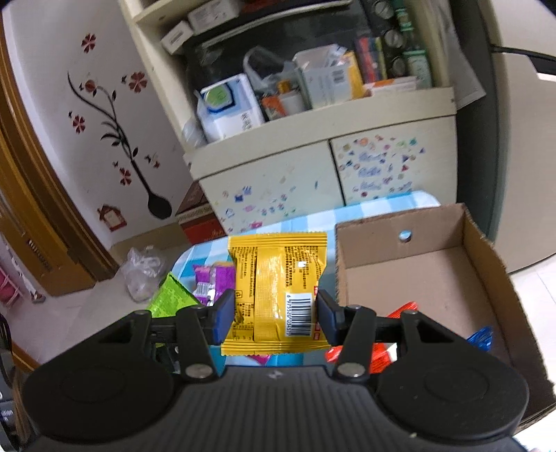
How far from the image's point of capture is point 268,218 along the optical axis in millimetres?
541

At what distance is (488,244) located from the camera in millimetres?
231

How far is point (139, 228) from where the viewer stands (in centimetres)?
119.8

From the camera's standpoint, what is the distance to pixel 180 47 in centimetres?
41.2

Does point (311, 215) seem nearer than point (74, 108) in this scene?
Yes

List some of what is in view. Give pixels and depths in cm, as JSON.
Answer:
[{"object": "cardboard box", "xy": [487, 257], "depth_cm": 23.4}, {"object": "yellow snack packet", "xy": [278, 279], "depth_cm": 14.2}]

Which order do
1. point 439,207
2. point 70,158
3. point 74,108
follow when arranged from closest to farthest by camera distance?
point 439,207 < point 74,108 < point 70,158

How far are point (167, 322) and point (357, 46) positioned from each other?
534 millimetres

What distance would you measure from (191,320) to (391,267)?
0.318 meters

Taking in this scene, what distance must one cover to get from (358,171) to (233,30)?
363 mm

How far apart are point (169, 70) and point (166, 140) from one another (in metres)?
0.552

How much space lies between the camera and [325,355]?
0.278m

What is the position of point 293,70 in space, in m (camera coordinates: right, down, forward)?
(0.036, -0.322, 0.436)

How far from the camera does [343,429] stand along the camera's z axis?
0.122 ft

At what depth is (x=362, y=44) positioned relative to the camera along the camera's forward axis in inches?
14.94

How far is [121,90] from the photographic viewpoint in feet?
2.591

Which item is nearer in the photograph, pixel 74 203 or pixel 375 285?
pixel 375 285

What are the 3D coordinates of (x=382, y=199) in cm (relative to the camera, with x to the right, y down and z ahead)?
(21.4, -6.9, 48.3)
